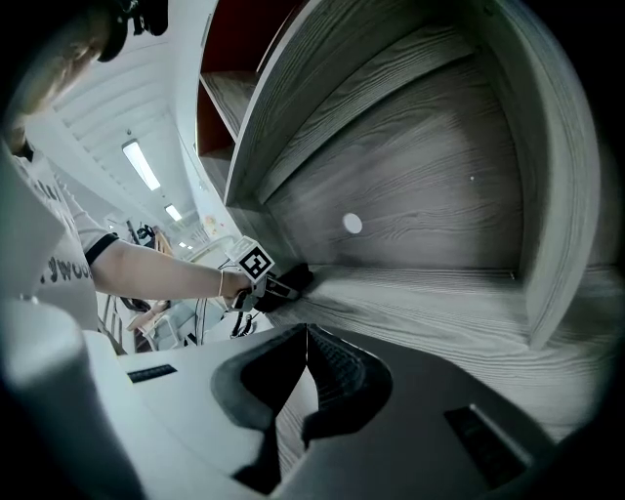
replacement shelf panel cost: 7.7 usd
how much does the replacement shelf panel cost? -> the replacement shelf panel costs 7.7 usd.
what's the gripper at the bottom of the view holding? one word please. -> nothing
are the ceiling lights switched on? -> yes, they're lit
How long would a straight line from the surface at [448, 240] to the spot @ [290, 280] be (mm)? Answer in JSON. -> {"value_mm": 352}
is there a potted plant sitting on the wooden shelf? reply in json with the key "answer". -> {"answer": "no"}
